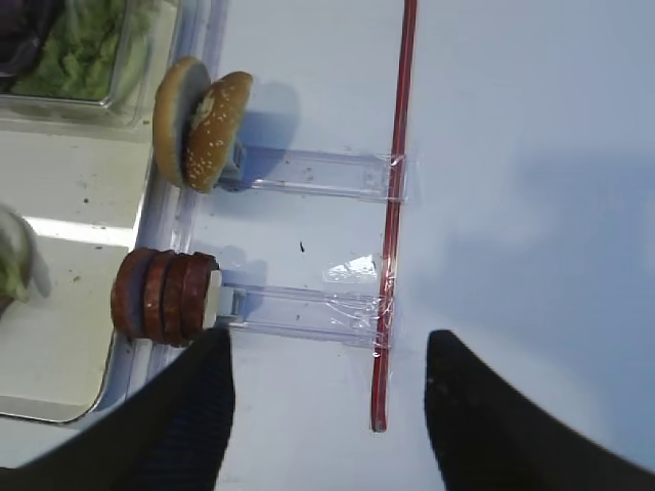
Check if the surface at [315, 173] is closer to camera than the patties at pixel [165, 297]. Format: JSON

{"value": false}

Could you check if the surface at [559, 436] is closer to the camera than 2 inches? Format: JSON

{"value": false}

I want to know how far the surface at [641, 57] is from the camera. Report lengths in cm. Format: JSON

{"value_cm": 41.0}

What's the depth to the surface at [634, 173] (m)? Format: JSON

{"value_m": 0.390}

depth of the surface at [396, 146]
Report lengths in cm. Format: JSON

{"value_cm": 40.6}

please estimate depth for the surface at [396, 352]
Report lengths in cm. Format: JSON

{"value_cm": 37.1}

